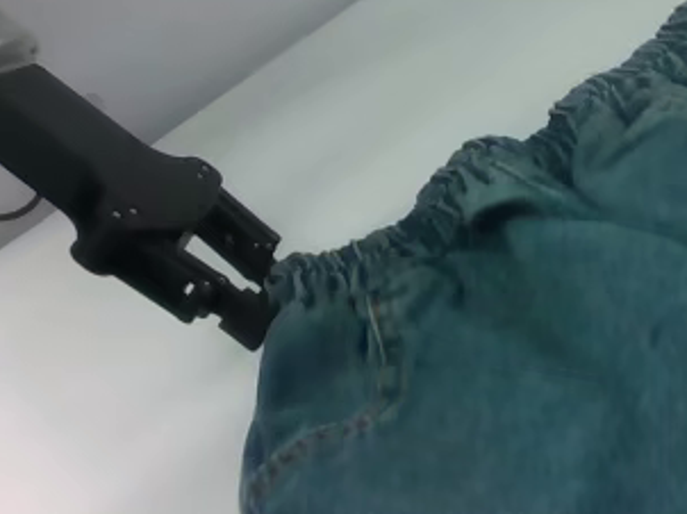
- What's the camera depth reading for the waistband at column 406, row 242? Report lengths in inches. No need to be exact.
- I'd say 21 inches.
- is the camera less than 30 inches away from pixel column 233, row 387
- Yes.
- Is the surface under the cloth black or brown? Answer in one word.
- White
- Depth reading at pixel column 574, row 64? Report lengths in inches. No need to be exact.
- The camera is 25 inches from pixel column 574, row 64.
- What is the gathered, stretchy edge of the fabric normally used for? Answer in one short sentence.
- It is normally used to hold a garment snugly in place on the body.
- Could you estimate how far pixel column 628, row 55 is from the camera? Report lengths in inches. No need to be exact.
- 24 inches from the camera.
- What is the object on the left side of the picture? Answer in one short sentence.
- It is a black robotic gripper.
